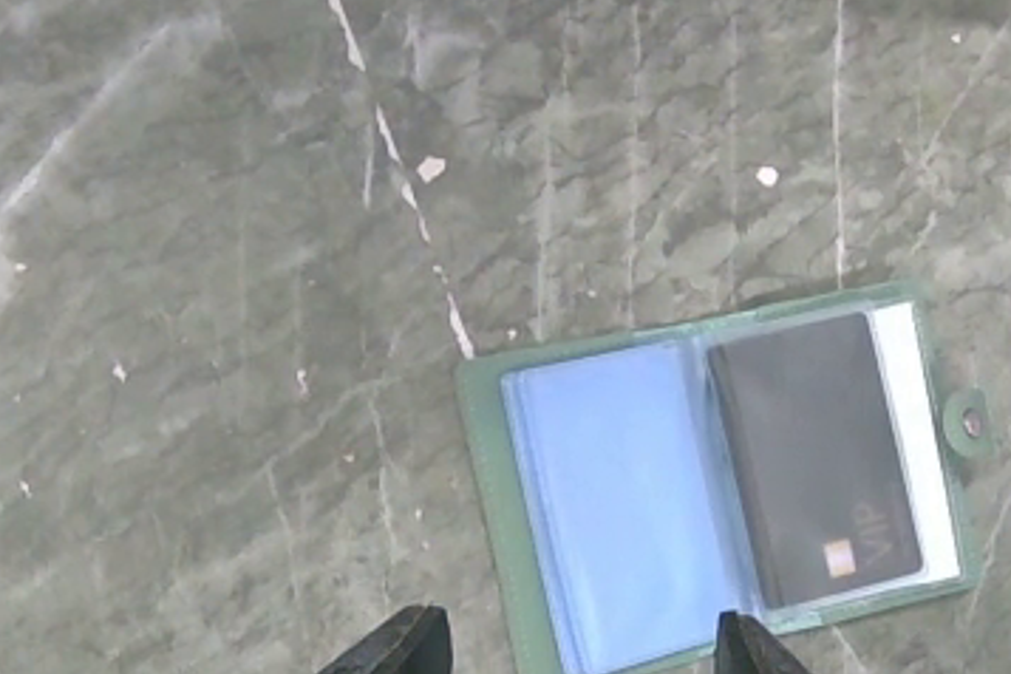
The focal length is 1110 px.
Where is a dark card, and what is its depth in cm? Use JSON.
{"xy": [802, 395], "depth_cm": 34.9}
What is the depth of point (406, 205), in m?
0.324
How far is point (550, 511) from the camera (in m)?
0.328
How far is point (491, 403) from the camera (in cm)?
32.5
